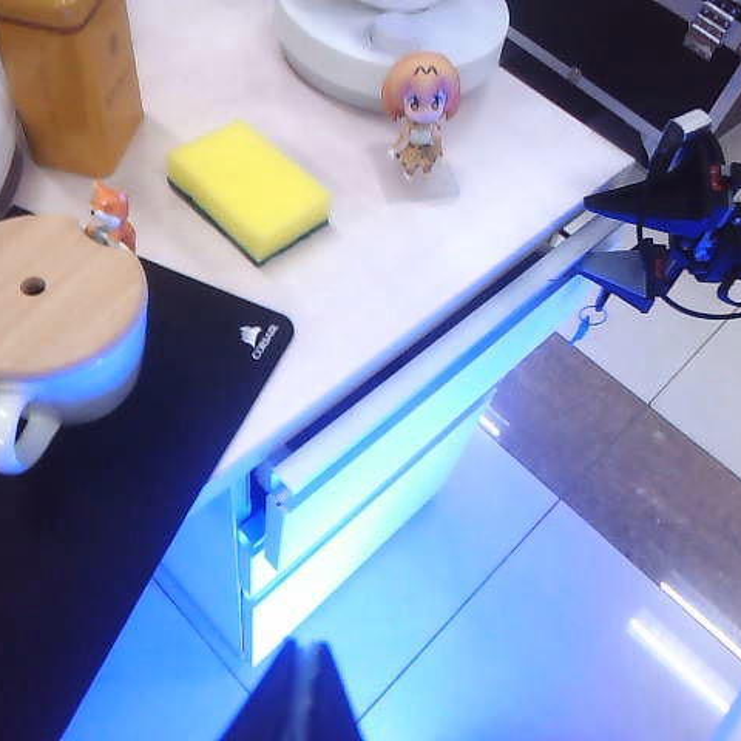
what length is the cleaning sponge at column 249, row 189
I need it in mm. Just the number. 104
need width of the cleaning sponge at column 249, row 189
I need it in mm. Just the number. 73
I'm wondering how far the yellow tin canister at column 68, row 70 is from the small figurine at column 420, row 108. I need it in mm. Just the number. 230
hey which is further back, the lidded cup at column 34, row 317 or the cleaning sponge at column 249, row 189 cleaning sponge
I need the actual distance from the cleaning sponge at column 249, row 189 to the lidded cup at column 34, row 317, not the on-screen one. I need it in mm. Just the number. 189
